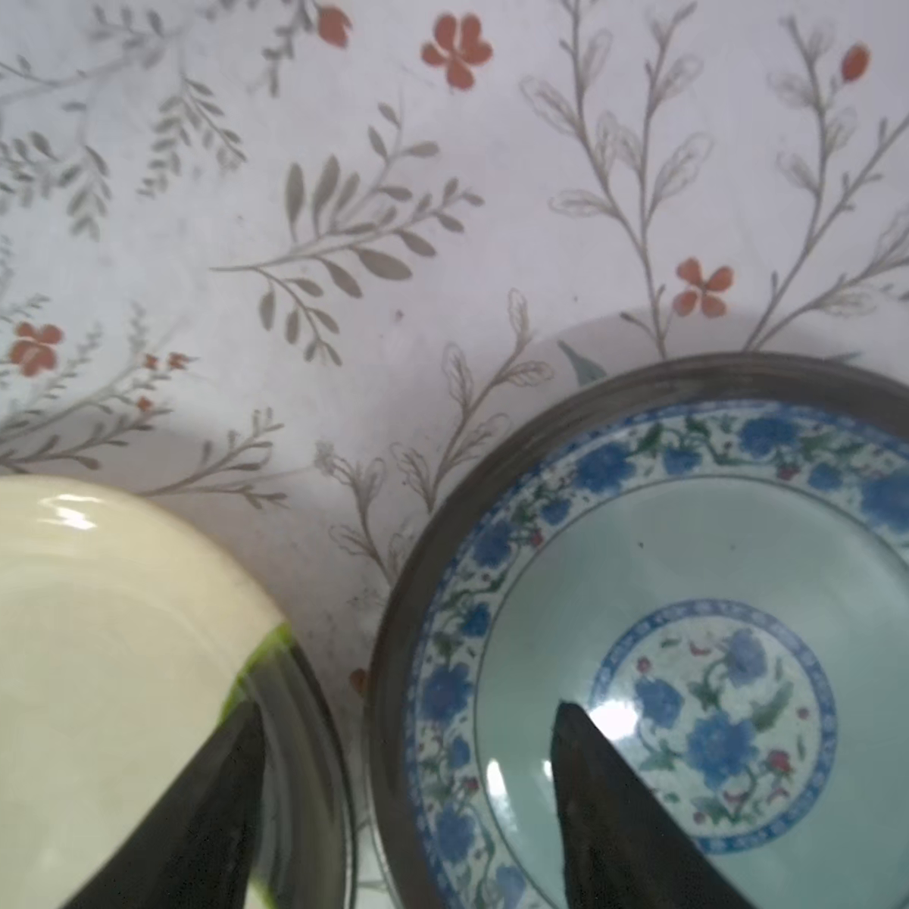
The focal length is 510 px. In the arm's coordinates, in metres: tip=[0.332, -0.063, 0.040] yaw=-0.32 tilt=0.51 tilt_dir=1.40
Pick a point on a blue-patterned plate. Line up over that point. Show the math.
Blue-patterned plate: at (738, 557)
Going straight down, the gripper lands at: (416, 693)
Gap right in the picture ≈ 0.072 m
Gap up in the picture ≈ 0.029 m
Picture right, in the arm's axes = (cos(yaw), sin(yaw)) = (cos(-0.32), sin(-0.32)) = (0.949, -0.315)
Picture up, in the arm's axes = (-sin(yaw), cos(yaw)) = (0.315, 0.949)
Move = gap right × picture right + gap up × picture up = 0.072 × (0.949, -0.315) + 0.029 × (0.315, 0.949) = (0.077, 0.005) m
Goal = tip + move = (0.332, -0.063) + (0.077, 0.005) = (0.409, -0.058) m
Length of the move = √(0.077² + 0.005²) = 0.077 m
Lined up to begin with (within 0.02 m)? 0.077 ≥ 0.02, so no
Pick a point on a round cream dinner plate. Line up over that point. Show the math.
Round cream dinner plate: at (6, 660)
Going straight down, the gripper lands at: (416, 693)
Gap right in the picture ≈ -0.108 m
Gap up in the picture ≈ -0.001 m
Picture right, in the arm's axes = (cos(yaw), sin(yaw)) = (cos(-0.32), sin(-0.32)) = (0.949, -0.315)
Picture up, in the arm's axes = (-sin(yaw), cos(yaw)) = (0.315, 0.949)
Move = gap right × picture right + gap up × picture up = -0.108 × (0.949, -0.315) + (-0.001) × (0.315, 0.949) = (-0.103, 0.033) m
Goal = tip + move = (0.332, -0.063) + (-0.103, 0.033) = (0.229, -0.030) m
Length of the move = √((-0.103)² + 0.033²) = 0.108 m
Lined up to begin with (within 0.02 m)? 0.108 ≥ 0.02, so no
